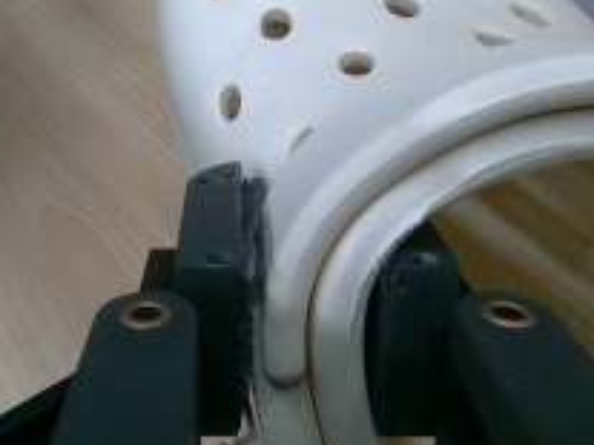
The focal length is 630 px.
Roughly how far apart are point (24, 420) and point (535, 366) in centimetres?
5.1

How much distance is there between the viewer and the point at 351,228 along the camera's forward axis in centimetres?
7.9

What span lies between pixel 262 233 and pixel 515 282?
7.0 cm

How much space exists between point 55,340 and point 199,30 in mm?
140

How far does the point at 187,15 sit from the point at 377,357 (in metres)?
0.09

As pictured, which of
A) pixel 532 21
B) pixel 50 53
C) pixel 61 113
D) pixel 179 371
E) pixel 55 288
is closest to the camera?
pixel 179 371

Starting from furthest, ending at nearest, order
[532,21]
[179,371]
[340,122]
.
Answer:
[532,21] > [340,122] > [179,371]

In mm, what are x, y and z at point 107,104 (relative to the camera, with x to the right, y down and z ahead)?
(-83, -52, 265)

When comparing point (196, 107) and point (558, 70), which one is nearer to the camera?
point (558, 70)

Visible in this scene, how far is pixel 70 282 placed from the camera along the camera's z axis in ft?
0.75

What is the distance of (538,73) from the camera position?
3.13 inches

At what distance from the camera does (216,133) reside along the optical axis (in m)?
0.11

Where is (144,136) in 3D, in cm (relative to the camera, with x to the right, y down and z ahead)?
(-6.3, -3.5, 25.1)

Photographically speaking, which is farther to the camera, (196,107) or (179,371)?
(196,107)

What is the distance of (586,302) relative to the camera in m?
0.13

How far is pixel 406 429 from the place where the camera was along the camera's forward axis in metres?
0.08

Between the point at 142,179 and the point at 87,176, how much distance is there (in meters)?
0.03

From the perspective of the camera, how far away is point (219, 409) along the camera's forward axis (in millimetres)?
76

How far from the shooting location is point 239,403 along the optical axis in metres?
0.08

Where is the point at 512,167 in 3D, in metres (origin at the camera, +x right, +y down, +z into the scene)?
(0.027, -0.007, 0.080)

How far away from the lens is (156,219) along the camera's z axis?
23.1 cm
